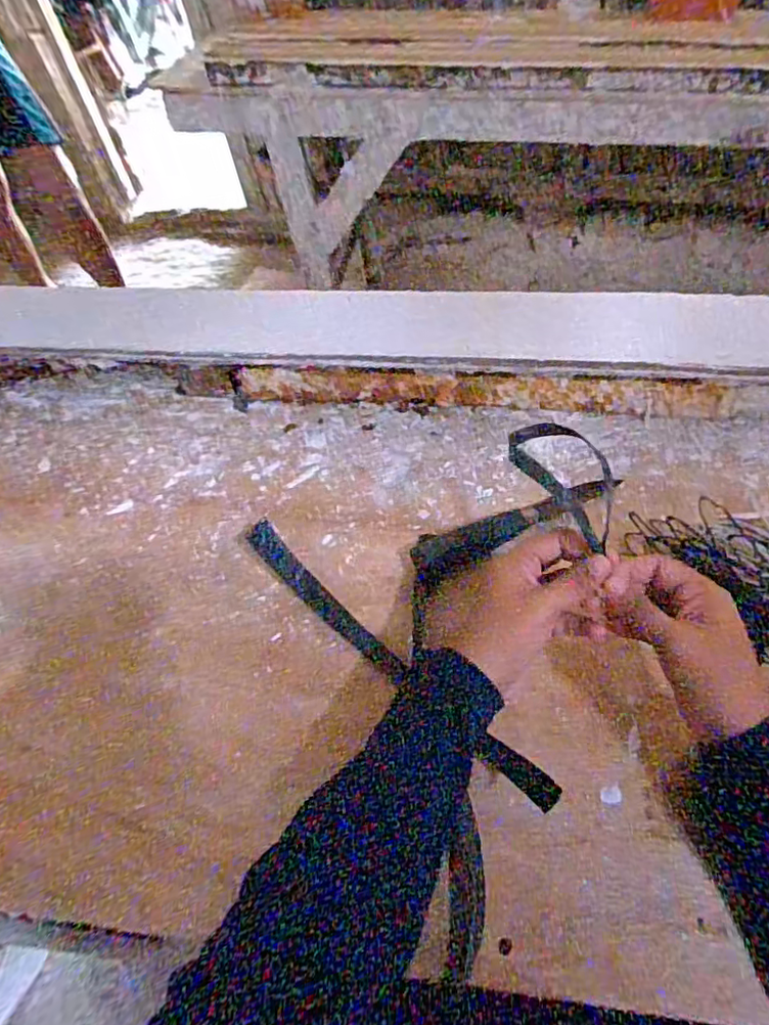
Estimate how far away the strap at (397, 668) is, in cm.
43.4
